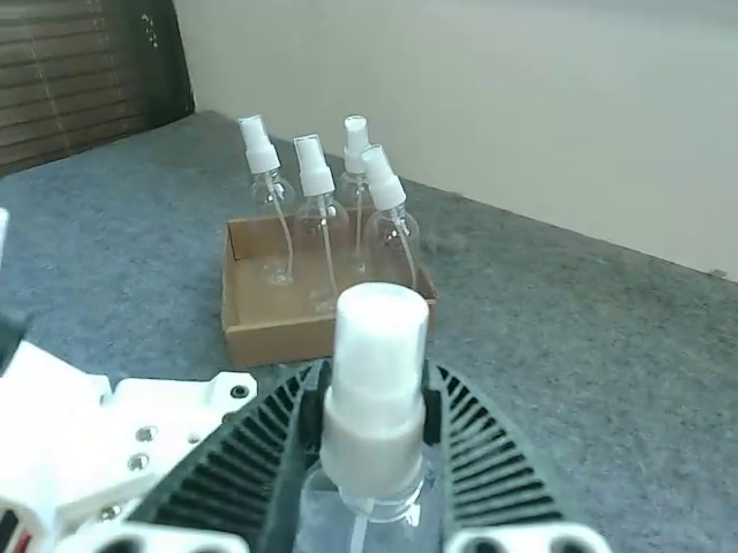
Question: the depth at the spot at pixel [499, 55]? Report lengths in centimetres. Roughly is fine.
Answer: about 48cm

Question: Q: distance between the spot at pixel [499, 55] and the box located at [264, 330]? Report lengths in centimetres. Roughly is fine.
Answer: about 33cm

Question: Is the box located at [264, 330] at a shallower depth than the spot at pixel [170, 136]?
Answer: yep

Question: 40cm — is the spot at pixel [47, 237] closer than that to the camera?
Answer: nope

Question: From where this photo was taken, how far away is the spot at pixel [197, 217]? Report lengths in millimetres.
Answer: about 537mm

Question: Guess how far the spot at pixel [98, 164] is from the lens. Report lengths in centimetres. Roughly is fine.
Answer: about 63cm

